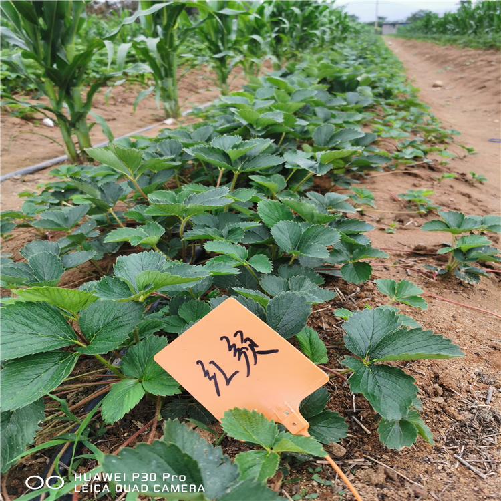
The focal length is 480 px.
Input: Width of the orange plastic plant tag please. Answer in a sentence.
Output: The physical width of the orange plastic plant tag comes out to 7 cm.
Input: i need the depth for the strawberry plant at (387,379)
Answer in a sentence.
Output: The strawberry plant at (387,379) is at a depth of 30 cm.
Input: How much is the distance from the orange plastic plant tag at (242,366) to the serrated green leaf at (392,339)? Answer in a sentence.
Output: Between the orange plastic plant tag at (242,366) and the serrated green leaf at (392,339), the distance is 10 cm.
